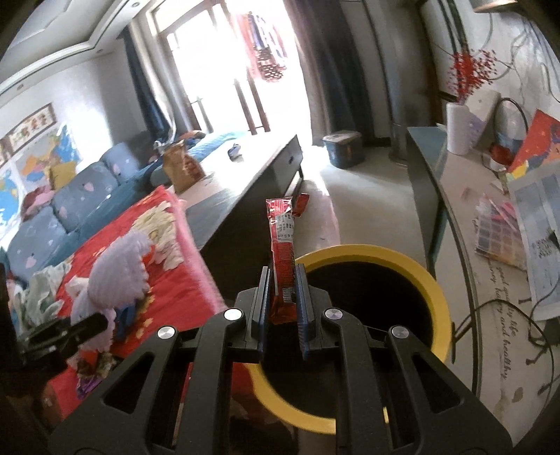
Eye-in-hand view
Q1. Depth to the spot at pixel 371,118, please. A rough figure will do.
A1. From where the picture was taken, the spot at pixel 371,118 is about 5 ft away.

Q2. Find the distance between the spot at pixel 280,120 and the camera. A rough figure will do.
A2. Looking through the camera, the spot at pixel 280,120 is about 8 ft away.

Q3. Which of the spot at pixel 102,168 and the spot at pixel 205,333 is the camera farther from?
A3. Between the spot at pixel 102,168 and the spot at pixel 205,333, the more distant from the lens is the spot at pixel 102,168.

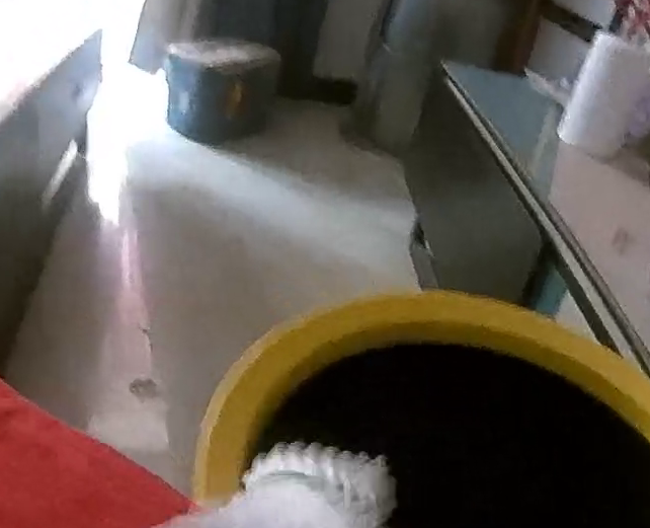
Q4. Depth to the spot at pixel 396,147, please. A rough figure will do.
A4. From where the picture was taken, the spot at pixel 396,147 is about 6 ft away.

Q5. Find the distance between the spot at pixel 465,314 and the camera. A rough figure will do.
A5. Looking through the camera, the spot at pixel 465,314 is about 1 ft away.

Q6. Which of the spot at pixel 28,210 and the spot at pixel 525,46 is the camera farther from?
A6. Between the spot at pixel 28,210 and the spot at pixel 525,46, the more distant from the lens is the spot at pixel 525,46.

